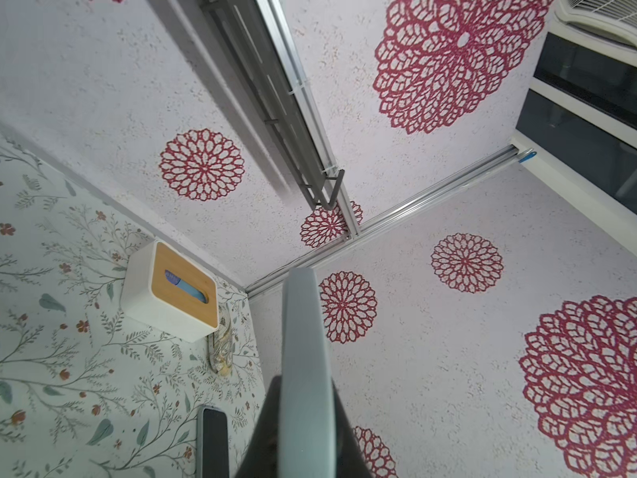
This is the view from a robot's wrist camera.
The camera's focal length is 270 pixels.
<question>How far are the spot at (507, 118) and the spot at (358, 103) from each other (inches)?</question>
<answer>18.6 in</answer>
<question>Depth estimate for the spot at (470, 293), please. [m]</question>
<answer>0.724 m</answer>
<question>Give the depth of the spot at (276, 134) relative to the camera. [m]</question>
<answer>0.437 m</answer>
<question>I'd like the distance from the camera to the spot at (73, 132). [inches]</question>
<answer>16.2 in</answer>
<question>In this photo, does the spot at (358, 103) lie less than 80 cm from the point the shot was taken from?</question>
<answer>Yes</answer>
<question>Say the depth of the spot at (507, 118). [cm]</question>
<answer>74.7 cm</answer>
